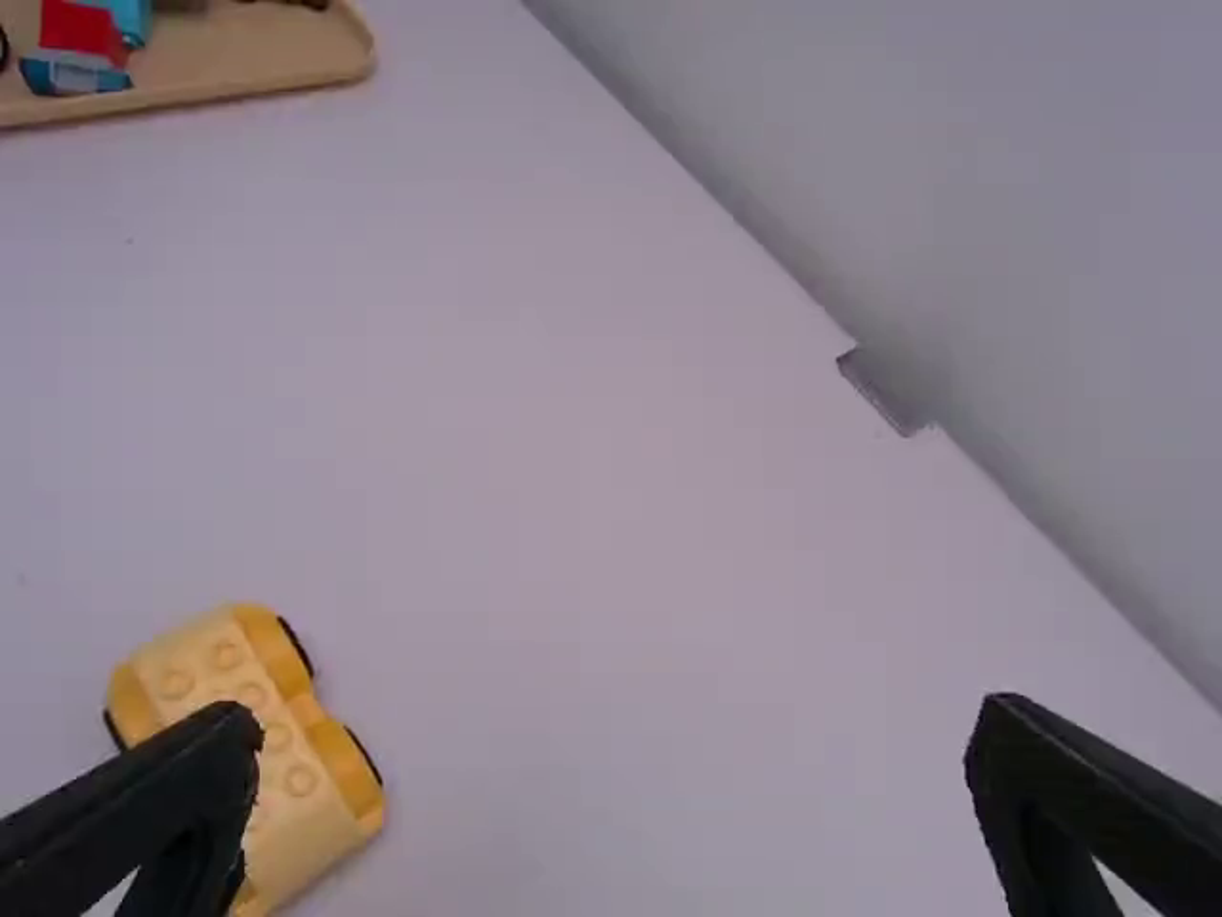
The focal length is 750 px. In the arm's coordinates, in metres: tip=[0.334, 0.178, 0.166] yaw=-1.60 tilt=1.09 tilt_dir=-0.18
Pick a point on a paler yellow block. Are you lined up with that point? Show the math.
Paler yellow block: pixel (319, 807)
Spot straight below the gripper: (459, 903)
Offset right in the picture ≈ -0.050 m
Offset up in the picture ≈ 0.023 m
Picture right, in the arm's axes = (cos(yaw), sin(yaw)) = (cos(-1.60), sin(-1.60)) = (-0.029, -1.000)
Picture up, in the arm's axes = (-sin(yaw), cos(yaw)) = (1.000, -0.029)
Move = offset right · picture right + offset up · picture up = -0.050 · (-0.029, -1.000) + 0.023 · (1.000, -0.029) = (0.024, 0.049) m
New position = tip + move = (0.334, 0.178) + (0.024, 0.049) = (0.358, 0.227) m
Length of the move = √(0.024² + 0.049²) = 0.055 m
Lined up (within 0.02 m)? 0.055 ≥ 0.02, so no
